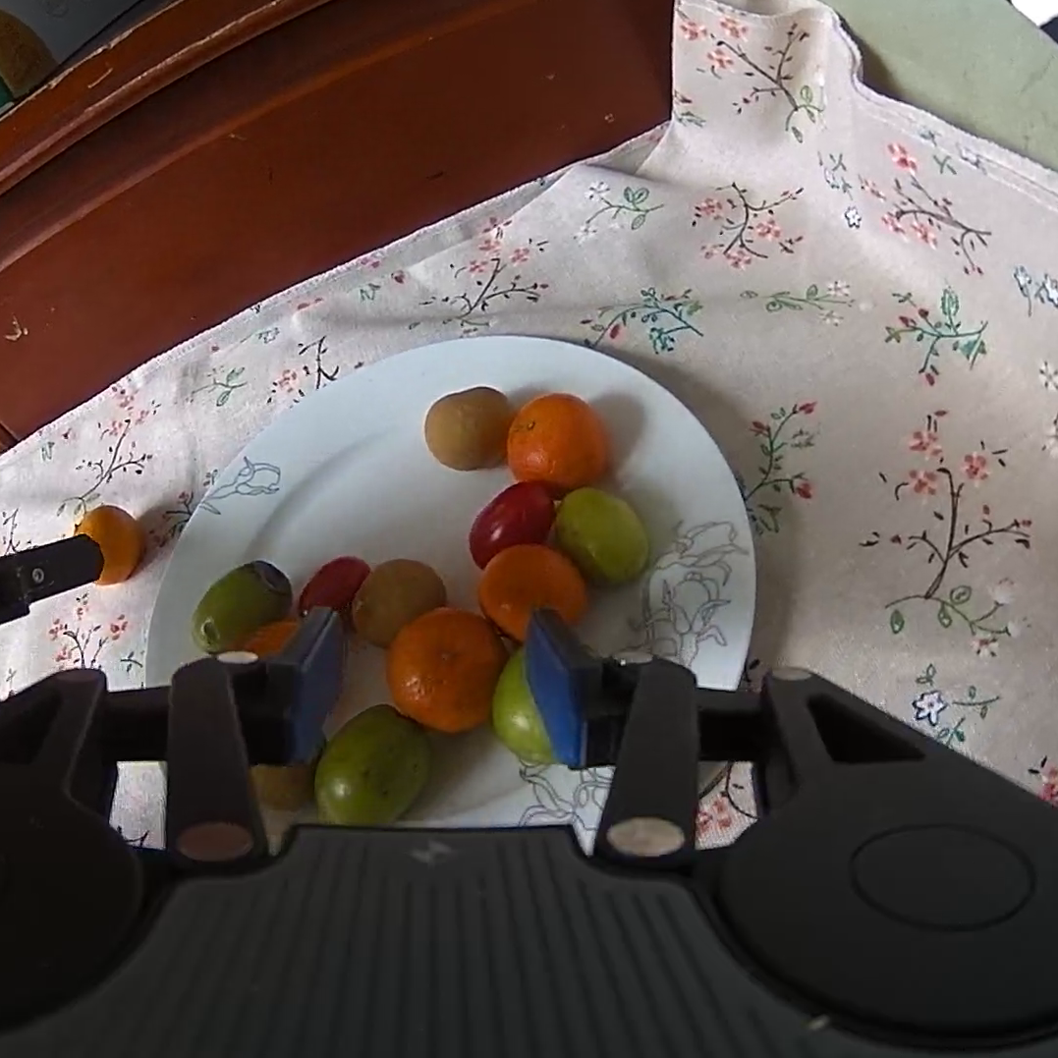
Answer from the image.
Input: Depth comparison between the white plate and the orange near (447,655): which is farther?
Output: The white plate
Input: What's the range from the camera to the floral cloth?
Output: 19.8cm
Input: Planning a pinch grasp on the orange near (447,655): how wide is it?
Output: 3.0cm
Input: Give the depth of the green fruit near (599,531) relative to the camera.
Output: 20.0cm
